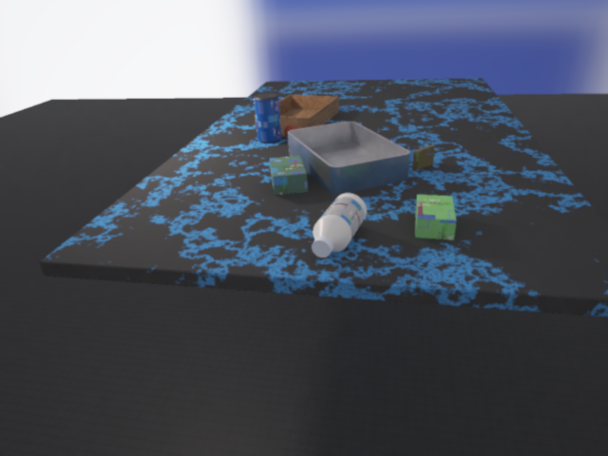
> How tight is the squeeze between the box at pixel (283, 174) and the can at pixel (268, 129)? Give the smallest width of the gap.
9.1 in
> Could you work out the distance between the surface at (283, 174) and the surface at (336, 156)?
9.1 in
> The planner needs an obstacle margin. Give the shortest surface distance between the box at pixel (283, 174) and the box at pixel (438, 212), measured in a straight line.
9.0 in
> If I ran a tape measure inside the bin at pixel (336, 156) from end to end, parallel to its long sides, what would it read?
10.9 in
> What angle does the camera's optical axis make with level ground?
29 deg
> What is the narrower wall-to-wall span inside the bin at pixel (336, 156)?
6.9 in
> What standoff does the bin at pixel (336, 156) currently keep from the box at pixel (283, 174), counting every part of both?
0.5 in
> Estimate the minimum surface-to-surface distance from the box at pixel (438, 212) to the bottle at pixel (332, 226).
3.3 in
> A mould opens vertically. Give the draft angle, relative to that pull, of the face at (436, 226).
0 deg
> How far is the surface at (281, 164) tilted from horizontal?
0 deg
